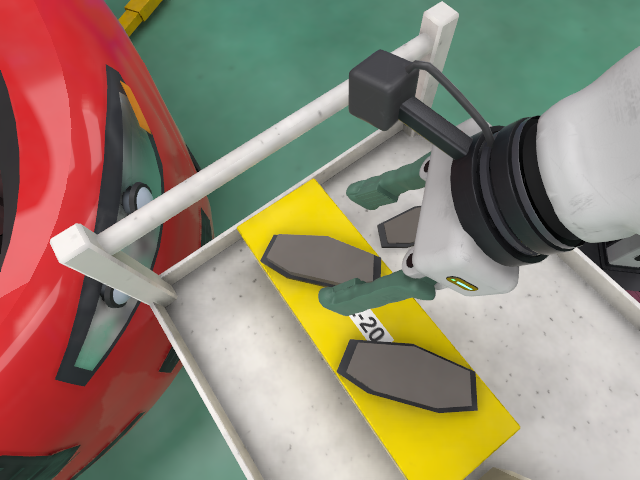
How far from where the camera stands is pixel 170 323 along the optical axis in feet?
1.473

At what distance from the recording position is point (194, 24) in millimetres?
1871

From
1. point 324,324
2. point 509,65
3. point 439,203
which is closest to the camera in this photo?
point 439,203

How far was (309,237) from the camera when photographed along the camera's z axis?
0.369 metres

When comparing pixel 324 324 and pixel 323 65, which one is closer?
pixel 324 324

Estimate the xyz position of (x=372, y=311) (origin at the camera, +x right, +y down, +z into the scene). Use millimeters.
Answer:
(49, 67, 354)

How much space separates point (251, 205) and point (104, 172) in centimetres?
80.9

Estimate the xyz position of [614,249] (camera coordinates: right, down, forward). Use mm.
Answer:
(790, 25, 1019)

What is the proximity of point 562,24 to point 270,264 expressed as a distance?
2049mm

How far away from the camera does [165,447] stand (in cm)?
116.0

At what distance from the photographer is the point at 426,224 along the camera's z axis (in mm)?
195

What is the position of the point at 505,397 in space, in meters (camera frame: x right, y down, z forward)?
(0.201, 0.170, 0.411)

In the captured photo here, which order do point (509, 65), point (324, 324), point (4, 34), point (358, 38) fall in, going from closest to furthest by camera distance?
point (324, 324) < point (4, 34) < point (509, 65) < point (358, 38)

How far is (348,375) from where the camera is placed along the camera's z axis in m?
0.329

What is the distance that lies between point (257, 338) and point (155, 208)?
196mm

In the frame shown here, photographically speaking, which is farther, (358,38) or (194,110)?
(358,38)

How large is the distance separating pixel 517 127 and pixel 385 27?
1.895 metres

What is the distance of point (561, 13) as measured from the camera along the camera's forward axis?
175.9 cm

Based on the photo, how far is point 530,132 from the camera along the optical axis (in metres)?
0.160

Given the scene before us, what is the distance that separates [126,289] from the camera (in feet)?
1.277

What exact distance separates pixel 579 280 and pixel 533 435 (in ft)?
0.616

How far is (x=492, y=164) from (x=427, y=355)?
206mm

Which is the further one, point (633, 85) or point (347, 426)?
point (347, 426)
